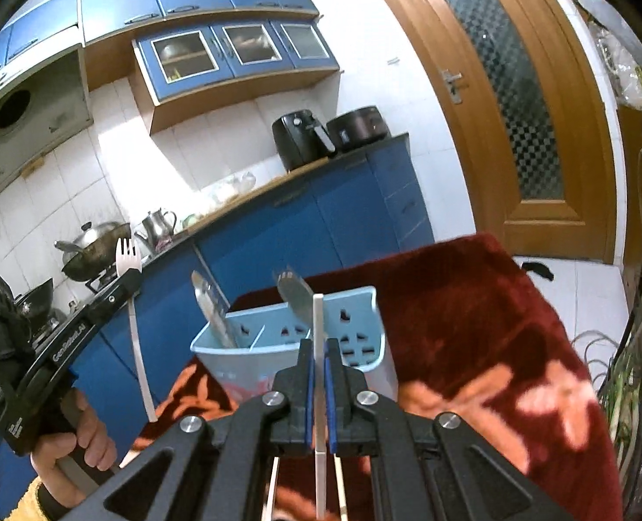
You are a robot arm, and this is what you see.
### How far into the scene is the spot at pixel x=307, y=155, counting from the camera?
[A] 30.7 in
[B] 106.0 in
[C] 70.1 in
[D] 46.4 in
[D] 46.4 in

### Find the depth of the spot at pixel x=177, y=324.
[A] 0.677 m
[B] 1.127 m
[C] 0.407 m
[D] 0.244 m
[A] 0.677 m

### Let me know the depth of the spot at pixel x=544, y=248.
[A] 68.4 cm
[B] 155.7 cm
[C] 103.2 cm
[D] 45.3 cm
[C] 103.2 cm

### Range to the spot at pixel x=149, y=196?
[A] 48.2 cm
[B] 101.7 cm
[B] 101.7 cm

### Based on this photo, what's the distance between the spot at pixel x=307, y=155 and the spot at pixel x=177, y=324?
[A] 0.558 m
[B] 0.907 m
[B] 0.907 m

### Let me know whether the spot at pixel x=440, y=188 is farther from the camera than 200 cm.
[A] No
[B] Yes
[A] No

